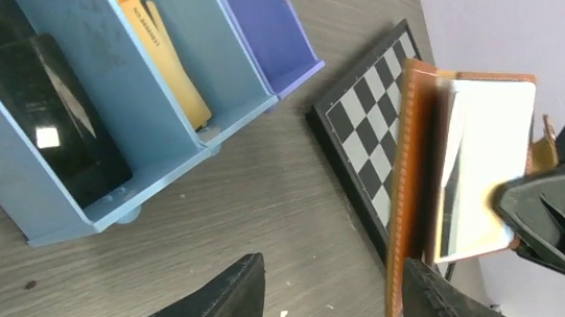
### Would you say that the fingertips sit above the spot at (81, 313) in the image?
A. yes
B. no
A

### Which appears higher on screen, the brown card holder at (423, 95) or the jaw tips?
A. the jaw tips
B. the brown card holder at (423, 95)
B

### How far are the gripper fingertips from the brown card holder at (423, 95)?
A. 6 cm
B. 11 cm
B

